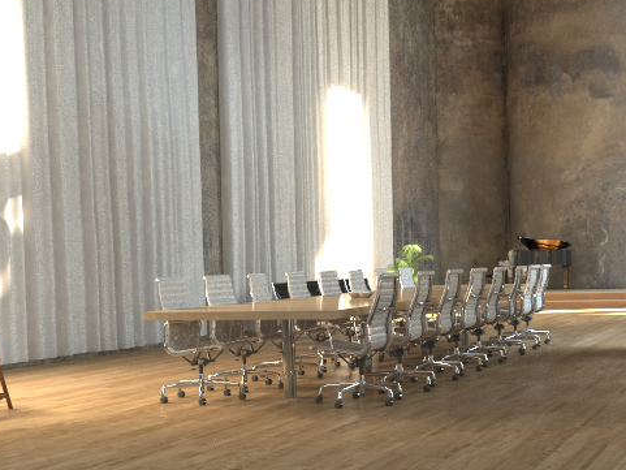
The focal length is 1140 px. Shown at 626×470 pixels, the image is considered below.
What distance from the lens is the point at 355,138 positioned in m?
23.0

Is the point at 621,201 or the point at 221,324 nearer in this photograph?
the point at 221,324

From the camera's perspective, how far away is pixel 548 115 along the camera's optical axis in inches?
1088

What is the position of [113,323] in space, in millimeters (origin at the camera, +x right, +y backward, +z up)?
(-2521, -14600, -1132)

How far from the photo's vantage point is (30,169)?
13182 millimetres

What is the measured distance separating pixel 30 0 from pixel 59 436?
7221 millimetres

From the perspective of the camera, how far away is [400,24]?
86.1ft

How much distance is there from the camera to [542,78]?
27789 mm

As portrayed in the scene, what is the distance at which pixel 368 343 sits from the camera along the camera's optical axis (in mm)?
8623

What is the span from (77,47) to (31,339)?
363 centimetres

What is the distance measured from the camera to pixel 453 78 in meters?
28.8

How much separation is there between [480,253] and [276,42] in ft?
36.6

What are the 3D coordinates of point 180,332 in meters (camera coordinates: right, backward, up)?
(-1.09, -9.46, -0.81)

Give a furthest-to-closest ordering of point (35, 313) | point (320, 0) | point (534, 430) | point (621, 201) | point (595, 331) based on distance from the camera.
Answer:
point (621, 201) → point (320, 0) → point (595, 331) → point (35, 313) → point (534, 430)

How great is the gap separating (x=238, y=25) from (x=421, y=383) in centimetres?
964

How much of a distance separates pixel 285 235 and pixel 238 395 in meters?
9.99

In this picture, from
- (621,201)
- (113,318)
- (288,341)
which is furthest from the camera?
(621,201)

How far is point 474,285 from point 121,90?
605cm

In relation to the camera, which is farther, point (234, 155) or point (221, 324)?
point (234, 155)

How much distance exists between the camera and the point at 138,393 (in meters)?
10.1

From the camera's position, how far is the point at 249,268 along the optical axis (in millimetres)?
18308

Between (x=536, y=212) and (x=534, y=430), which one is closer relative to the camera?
(x=534, y=430)

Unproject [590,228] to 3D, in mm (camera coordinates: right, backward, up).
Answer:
(6566, -26945, 152)
